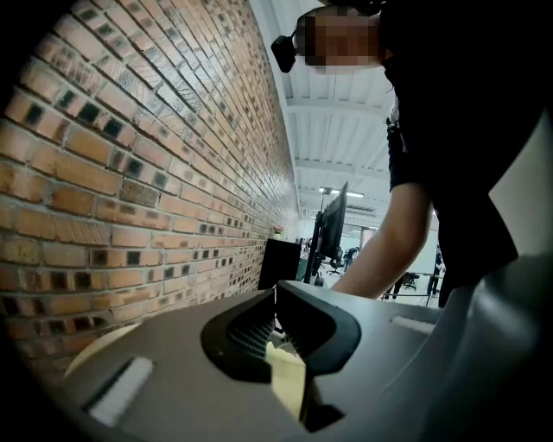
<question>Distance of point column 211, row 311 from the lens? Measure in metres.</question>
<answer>From the lens, point column 211, row 311 is about 0.066 m away.</answer>
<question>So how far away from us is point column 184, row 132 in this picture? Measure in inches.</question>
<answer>Along the camera's viewing axis, point column 184, row 132 is 13.6 in out.</answer>
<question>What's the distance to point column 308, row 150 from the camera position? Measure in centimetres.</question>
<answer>In camera coordinates, point column 308, row 150 has a depth of 263.7 cm.</answer>
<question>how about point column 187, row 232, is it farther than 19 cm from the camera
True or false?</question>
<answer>true</answer>
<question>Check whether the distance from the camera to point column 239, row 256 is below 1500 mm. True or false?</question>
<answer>true</answer>
